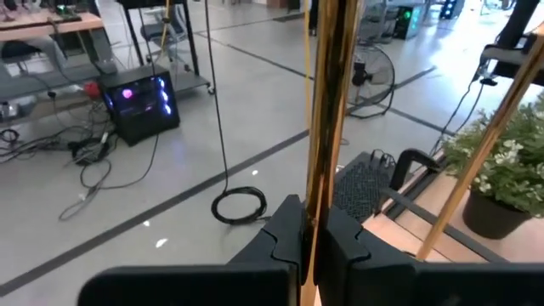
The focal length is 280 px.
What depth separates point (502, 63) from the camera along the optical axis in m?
0.763

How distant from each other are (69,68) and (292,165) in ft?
5.967

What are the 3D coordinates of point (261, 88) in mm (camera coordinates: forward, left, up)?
(2963, 138, 722)

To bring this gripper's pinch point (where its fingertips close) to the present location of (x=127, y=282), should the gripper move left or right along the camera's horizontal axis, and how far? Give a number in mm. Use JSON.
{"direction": "left", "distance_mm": 29}

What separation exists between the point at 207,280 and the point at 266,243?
0.107ft

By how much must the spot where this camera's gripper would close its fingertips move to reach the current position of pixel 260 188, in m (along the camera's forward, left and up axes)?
(1.651, 0.097, -0.187)

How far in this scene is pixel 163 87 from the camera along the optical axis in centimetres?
215.5

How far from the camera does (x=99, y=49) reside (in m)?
2.140

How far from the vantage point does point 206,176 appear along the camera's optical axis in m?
1.848

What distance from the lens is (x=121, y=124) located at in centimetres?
205.7

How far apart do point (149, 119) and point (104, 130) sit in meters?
0.365

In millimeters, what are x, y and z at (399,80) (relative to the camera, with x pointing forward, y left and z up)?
(3143, -1433, 868)

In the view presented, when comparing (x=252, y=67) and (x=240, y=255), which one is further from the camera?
(x=252, y=67)

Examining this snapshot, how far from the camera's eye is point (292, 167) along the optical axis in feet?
6.315

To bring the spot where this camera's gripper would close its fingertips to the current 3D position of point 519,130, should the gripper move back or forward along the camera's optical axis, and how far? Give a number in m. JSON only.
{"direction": "forward", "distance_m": 0.228}

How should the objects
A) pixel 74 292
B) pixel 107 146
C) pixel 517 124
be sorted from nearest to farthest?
pixel 517 124
pixel 74 292
pixel 107 146

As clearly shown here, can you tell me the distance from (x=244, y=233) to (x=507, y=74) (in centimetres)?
125.8

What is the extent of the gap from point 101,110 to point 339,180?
6.859 feet

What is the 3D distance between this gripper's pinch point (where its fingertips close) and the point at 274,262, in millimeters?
52

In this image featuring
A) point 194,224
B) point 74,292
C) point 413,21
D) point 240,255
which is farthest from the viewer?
point 413,21

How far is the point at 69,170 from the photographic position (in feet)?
6.225

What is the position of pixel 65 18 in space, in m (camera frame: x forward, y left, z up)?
(1.824, 1.402, 0.923)

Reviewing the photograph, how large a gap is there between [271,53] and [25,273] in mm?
3517

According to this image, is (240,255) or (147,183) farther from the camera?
(147,183)

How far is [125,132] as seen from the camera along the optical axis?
210.0cm

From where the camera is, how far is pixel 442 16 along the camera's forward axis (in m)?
5.225

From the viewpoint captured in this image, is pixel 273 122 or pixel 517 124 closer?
pixel 517 124
